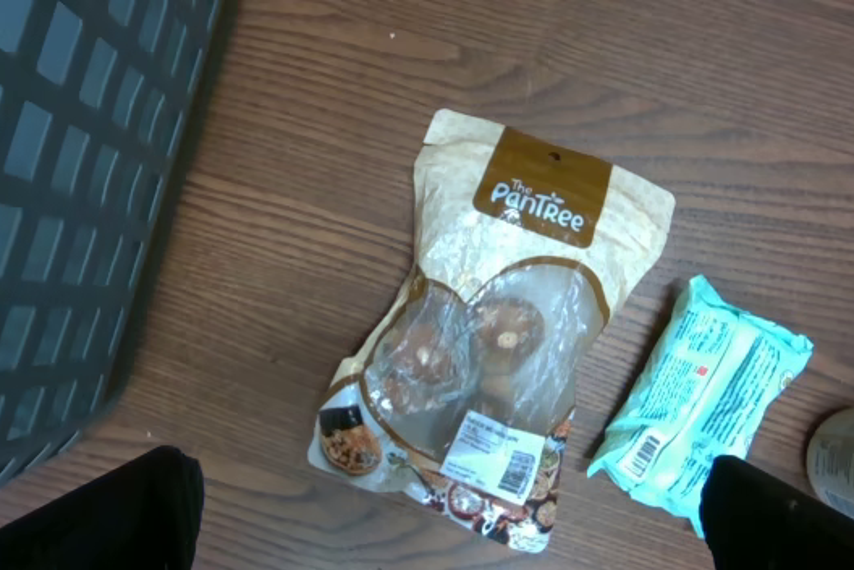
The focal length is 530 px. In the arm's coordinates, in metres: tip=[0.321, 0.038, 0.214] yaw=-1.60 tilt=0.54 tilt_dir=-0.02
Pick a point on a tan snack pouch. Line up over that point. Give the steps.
Tan snack pouch: pixel (447, 412)
Spot straight below the gripper: (445, 384)
Error right in the picture ~ 0.001 m
Error up in the picture ~ -0.015 m
Picture right, in the arm's axes = (cos(yaw), sin(yaw)) = (cos(-1.60), sin(-1.60)) = (-0.029, -1.000)
Picture up, in the arm's axes = (-sin(yaw), cos(yaw)) = (1.000, -0.029)
Move = error right * picture right + error up * picture up = 0.001 * (-0.029, -1.000) + (-0.015) * (1.000, -0.029) = (-0.015, -0.001) m
New position = tip + move = (0.321, 0.038) + (-0.015, -0.001) = (0.306, 0.037) m
Distance to move = sqrt((-0.015)**2 + (-0.001)**2) = 0.015 m
Lined up before the move (within 0.02 m)? 0.015 < 0.02, so yes
